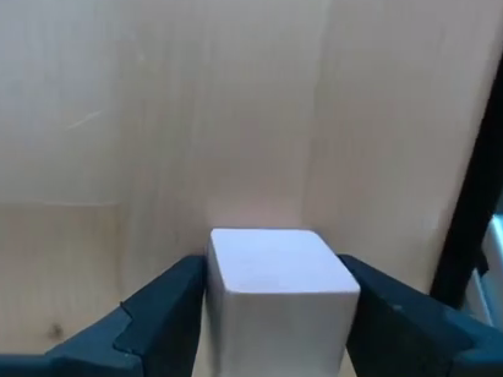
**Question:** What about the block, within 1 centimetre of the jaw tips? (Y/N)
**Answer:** N

